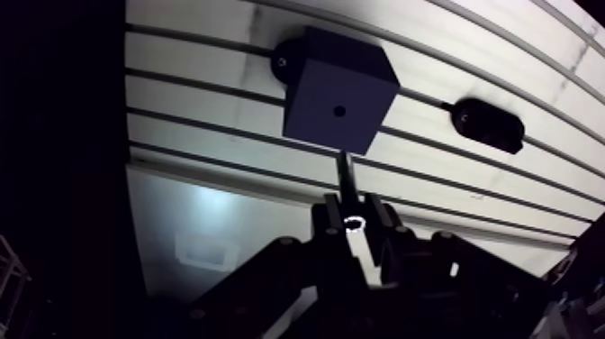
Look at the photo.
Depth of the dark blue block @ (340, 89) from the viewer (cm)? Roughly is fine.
25 cm
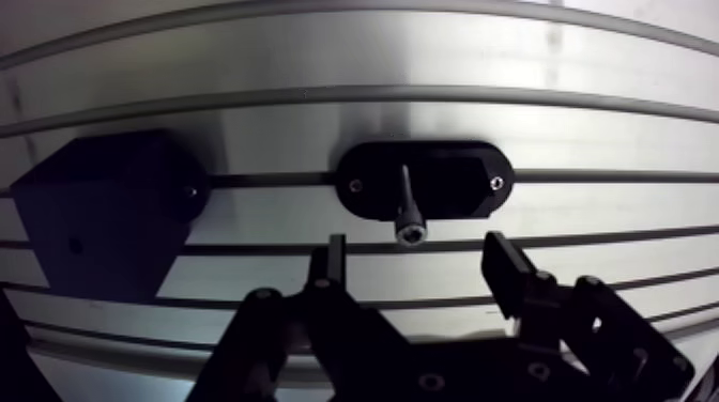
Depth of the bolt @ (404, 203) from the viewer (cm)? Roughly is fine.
20 cm
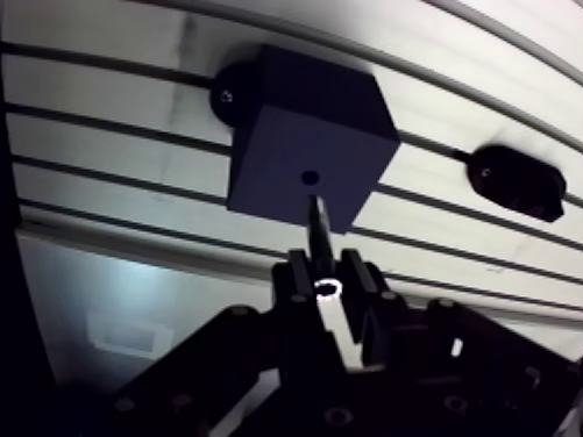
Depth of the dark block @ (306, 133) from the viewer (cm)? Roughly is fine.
22 cm
